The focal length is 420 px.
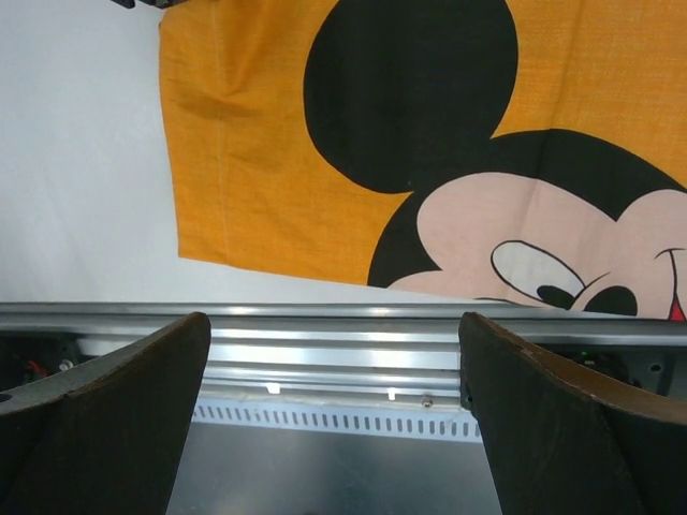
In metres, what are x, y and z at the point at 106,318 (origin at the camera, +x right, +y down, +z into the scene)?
(-0.248, 0.060, 0.437)

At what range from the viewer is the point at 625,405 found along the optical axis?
7.1cm

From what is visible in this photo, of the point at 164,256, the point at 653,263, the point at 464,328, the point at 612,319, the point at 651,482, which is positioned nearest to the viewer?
the point at 651,482

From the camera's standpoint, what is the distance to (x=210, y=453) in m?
0.500

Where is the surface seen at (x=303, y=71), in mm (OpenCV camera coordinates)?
(-28, -131, 290)

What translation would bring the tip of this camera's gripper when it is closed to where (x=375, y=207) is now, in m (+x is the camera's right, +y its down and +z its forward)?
(0.028, -0.061, 0.175)

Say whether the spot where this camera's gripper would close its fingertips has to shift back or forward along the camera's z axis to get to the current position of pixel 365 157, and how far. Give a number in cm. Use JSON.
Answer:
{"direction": "forward", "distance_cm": 15.9}

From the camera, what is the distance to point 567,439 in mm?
80

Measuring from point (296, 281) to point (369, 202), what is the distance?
0.099m

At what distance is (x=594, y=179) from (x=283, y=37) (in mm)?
232

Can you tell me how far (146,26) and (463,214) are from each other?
26.5cm

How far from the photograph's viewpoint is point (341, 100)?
11.53 inches

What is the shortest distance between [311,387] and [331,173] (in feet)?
0.724

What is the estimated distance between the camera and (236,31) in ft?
0.938

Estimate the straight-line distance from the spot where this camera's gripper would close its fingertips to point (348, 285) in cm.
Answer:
21.2

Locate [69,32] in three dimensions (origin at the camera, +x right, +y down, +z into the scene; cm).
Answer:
(-20.4, -17.0, 30.9)

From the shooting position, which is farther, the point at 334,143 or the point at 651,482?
the point at 334,143

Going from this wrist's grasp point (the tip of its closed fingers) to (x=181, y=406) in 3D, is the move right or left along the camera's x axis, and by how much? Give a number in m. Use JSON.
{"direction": "left", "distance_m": 0.044}

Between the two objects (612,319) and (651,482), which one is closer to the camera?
(651,482)

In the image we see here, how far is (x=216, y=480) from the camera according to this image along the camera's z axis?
1.713 ft

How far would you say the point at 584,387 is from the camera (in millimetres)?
82

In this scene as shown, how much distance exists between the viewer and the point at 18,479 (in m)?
0.061

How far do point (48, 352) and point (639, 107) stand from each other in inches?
23.15

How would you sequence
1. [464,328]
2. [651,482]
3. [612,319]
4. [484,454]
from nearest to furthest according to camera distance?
1. [651,482]
2. [464,328]
3. [612,319]
4. [484,454]

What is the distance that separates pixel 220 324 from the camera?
411mm

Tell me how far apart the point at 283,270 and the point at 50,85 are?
9.32 inches

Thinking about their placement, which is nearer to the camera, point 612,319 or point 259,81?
point 259,81
